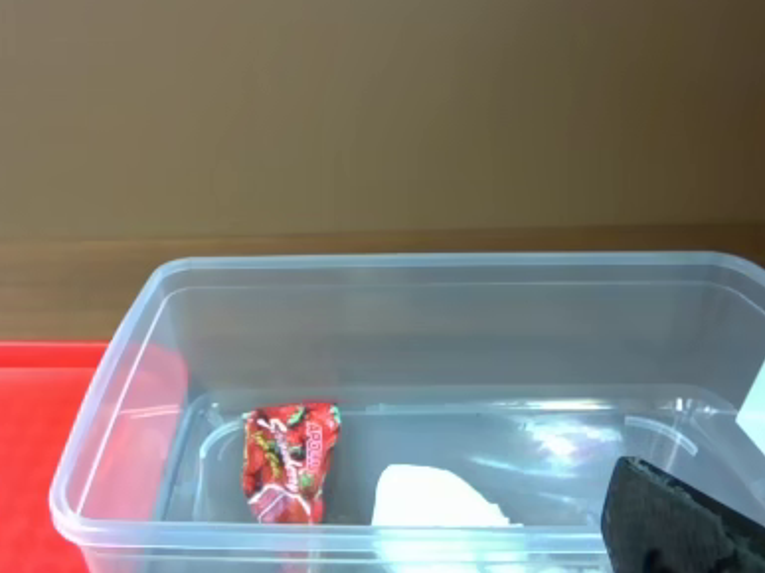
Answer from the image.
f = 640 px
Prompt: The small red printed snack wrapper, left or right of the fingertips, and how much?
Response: left by 0.004 meters

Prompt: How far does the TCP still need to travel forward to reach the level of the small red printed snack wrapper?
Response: 0.208 meters

